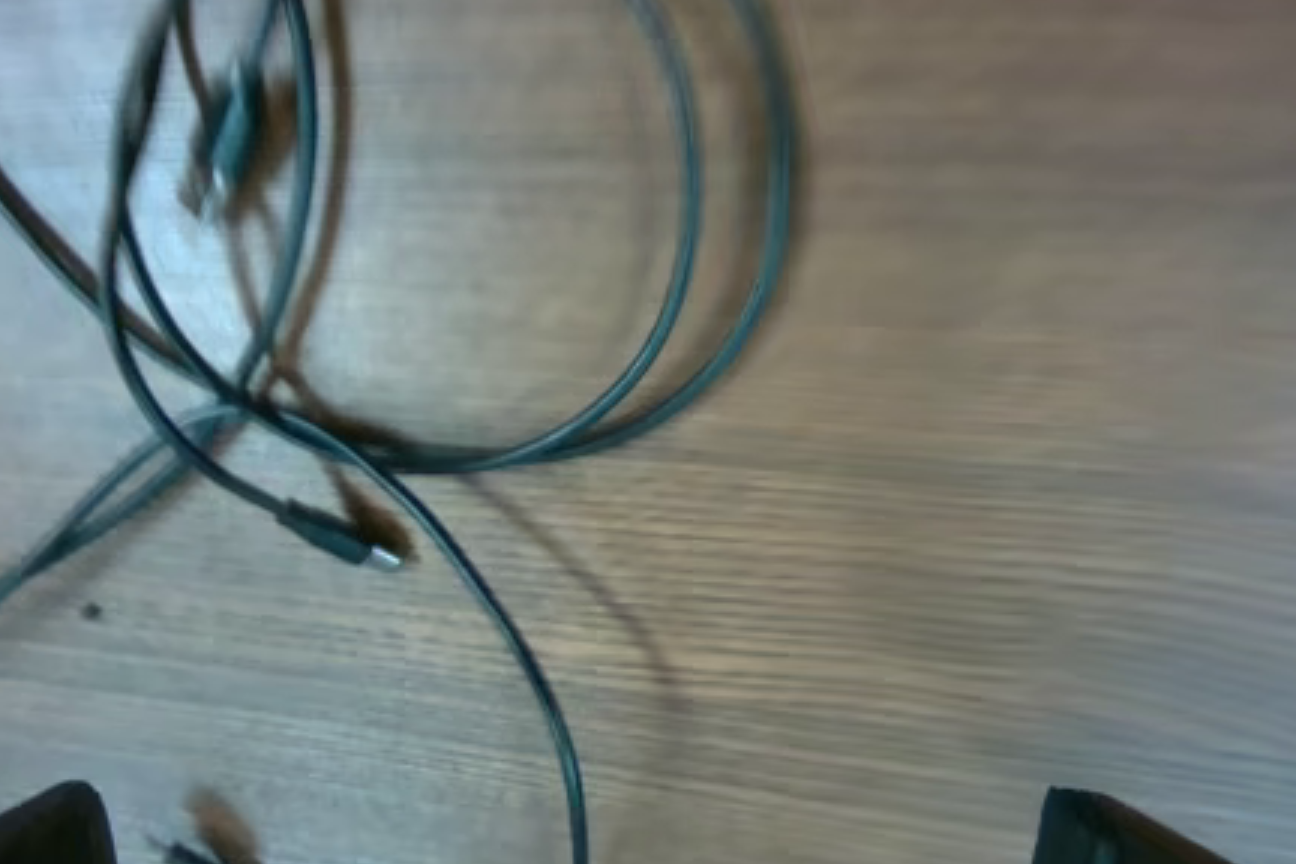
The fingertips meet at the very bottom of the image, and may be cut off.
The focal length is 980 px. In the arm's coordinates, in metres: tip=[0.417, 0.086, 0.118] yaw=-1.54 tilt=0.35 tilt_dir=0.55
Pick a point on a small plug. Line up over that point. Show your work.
Small plug: pixel (319, 529)
Going straight down, the gripper lands at: (689, 565)
Error right in the image ≈ -0.089 m
Error up in the image ≈ 0.005 m
Image right, in the arm's axes = (cos(yaw), sin(yaw)) = (cos(-1.54), sin(-1.54)) = (0.031, -1.000)
Image up, in the arm's axes = (-sin(yaw), cos(yaw)) = (1.000, 0.031)
Move = error right × image right + error up × image up = -0.089 × (0.031, -1.000) + 0.005 × (1.000, 0.031) = (0.002, 0.089) m
Target = tip + move = (0.417, 0.086) + (0.002, 0.089) = (0.419, 0.175) m
Distance to move = √(0.002² + 0.089²) = 0.089 m
Already lined up (within 0.02 m)? 0.089 ≥ 0.02, so no
